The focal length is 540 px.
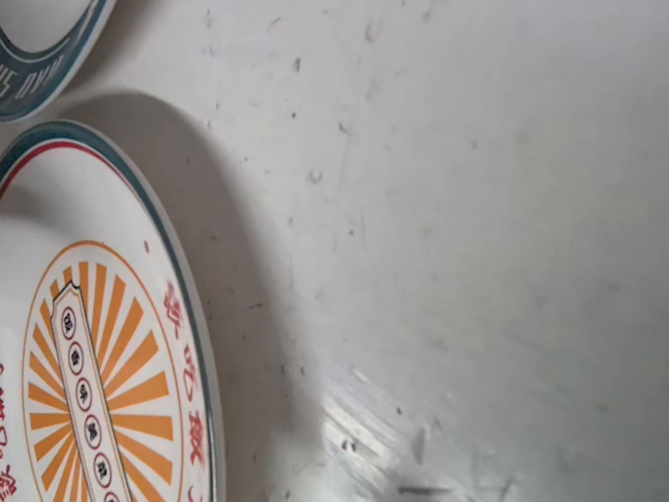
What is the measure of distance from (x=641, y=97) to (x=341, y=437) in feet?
0.25

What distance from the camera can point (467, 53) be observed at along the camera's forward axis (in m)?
0.10

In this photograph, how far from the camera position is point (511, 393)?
96 mm

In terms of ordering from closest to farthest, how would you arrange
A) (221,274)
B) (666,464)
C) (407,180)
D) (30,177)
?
(666,464) → (407,180) → (221,274) → (30,177)

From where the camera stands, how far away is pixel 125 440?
0.16m

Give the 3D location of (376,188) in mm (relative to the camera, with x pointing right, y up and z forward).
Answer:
(8, 11, 113)

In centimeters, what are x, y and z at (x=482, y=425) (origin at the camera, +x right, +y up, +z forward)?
(2.6, -3.0, 9.8)

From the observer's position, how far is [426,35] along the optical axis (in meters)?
0.11

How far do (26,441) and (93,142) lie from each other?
0.12 m

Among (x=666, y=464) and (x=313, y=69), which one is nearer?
(x=666, y=464)

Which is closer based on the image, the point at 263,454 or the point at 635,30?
the point at 635,30

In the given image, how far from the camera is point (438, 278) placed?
105 millimetres

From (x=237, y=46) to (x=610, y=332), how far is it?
0.330ft

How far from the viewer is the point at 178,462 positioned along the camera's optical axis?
0.14m

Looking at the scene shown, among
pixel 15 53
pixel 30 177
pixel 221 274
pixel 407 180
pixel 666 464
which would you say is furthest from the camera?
pixel 15 53

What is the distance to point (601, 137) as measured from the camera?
0.299ft

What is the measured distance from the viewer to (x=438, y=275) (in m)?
0.10

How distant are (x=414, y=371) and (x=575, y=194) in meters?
0.04

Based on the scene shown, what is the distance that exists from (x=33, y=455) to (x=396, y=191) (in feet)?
0.58

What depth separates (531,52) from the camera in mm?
98

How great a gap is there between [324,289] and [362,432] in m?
0.03

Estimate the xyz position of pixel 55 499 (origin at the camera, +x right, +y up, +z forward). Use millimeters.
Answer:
(-106, -88, 183)

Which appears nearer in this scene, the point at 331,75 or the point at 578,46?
the point at 578,46
